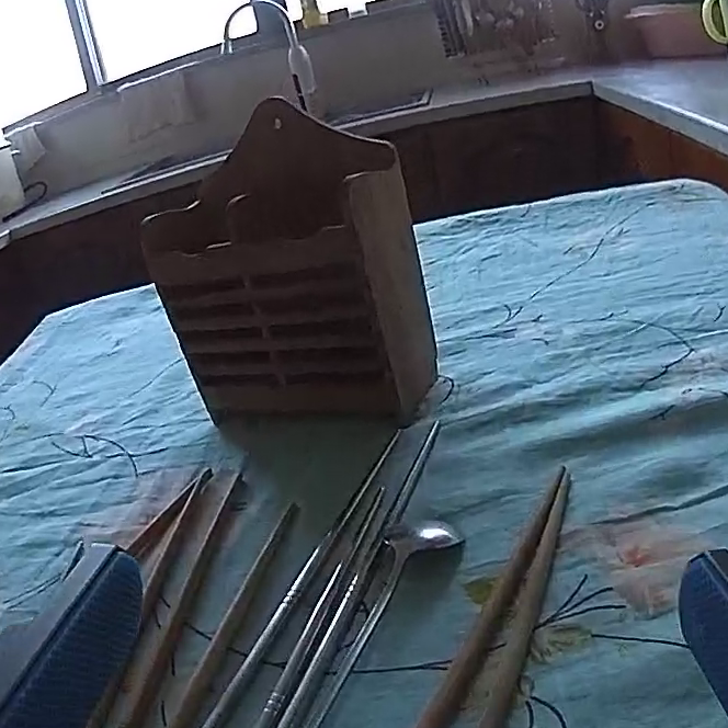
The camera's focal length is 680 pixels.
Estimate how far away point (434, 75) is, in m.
1.72
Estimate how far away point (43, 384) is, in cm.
56.4
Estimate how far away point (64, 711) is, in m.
0.07
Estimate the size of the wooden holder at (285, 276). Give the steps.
True size ≈ 18.5 cm
Edge pixels: (252, 114), (313, 414)
Apparent size = sqrt((313 - 252)^2 + (414 - 114)^2) = 306 px
